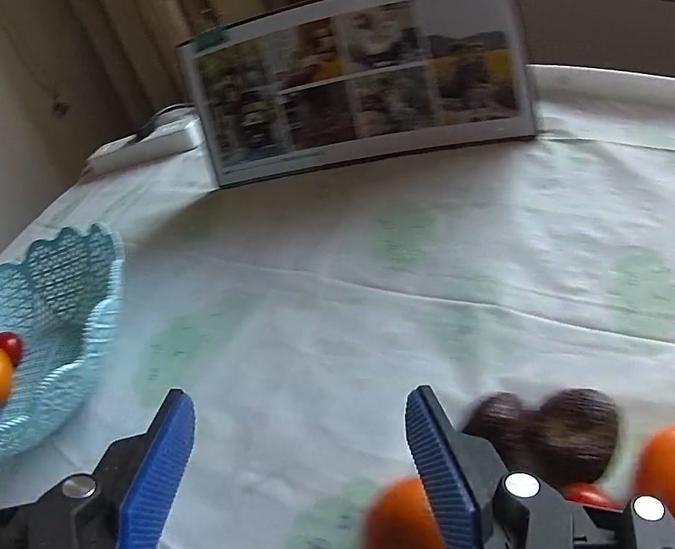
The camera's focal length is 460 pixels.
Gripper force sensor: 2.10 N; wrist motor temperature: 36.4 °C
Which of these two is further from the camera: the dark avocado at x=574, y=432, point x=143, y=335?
point x=143, y=335

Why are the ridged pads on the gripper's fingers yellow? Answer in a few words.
They're blue, not yellow.

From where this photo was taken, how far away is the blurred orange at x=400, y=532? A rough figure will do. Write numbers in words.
thirteen centimetres

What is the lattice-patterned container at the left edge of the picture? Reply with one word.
Basket

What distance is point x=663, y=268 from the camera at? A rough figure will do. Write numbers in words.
twenty-one centimetres

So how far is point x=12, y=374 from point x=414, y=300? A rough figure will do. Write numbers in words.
twenty-nine centimetres

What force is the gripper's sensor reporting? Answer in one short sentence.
The gripper's force sensor reads 2.10 N.

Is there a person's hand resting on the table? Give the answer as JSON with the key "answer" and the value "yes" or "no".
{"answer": "no"}

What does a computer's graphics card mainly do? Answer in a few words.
Renders images for display

